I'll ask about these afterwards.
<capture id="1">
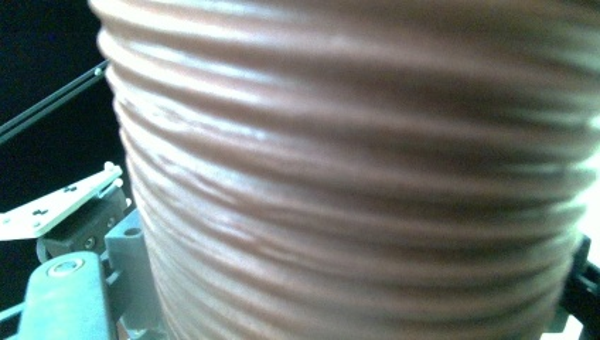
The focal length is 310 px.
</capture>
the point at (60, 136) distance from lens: 102.0cm
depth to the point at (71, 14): 101.9cm
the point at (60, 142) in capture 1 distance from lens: 102.1cm
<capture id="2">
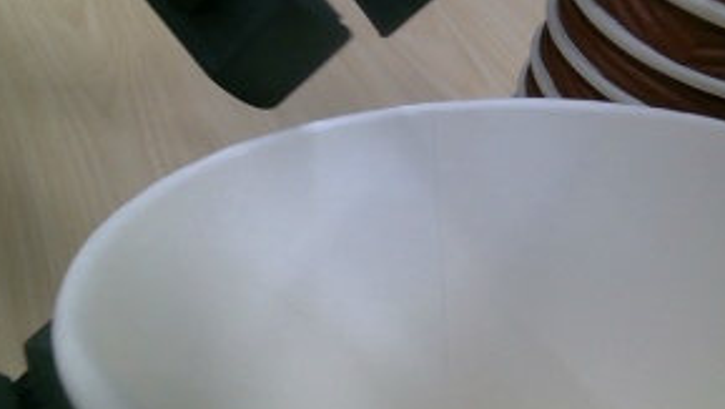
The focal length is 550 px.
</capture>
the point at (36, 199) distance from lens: 23.3cm
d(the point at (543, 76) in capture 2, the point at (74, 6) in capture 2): 27.5cm
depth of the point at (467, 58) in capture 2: 31.3cm
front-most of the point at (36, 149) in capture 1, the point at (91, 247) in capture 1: the point at (91, 247) in capture 1
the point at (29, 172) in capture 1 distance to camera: 96.9cm
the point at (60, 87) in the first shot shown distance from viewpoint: 101.2cm
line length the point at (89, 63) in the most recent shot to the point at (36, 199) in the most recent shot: 8.8cm
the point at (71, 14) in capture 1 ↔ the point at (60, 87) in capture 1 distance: 24.5cm
